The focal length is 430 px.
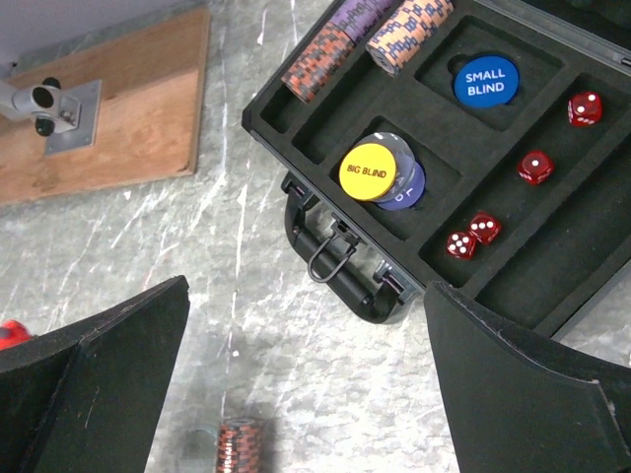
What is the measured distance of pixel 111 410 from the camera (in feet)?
0.319

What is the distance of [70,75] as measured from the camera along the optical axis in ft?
2.070

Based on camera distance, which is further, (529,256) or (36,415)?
(529,256)

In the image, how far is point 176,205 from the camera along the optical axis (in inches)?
19.83

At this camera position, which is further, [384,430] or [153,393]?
[384,430]

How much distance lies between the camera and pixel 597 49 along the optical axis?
29.4cm

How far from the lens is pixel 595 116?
0.966ft

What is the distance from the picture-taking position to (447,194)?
1.037 ft

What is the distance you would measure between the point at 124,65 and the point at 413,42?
419mm

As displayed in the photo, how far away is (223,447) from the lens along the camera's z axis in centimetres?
37.0

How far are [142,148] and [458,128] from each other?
38.6 centimetres

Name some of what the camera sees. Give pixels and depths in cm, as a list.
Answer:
- small metal base plate (87, 121): 58.6 cm

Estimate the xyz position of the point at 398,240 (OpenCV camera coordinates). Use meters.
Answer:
(0.064, 0.003, 0.325)

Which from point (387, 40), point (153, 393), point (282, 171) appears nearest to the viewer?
point (153, 393)

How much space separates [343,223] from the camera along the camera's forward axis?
1.153ft

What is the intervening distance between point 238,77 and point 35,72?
0.398 meters

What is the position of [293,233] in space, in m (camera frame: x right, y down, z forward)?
(-0.021, -0.003, 0.403)

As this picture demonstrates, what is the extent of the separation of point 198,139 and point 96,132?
0.564 feet
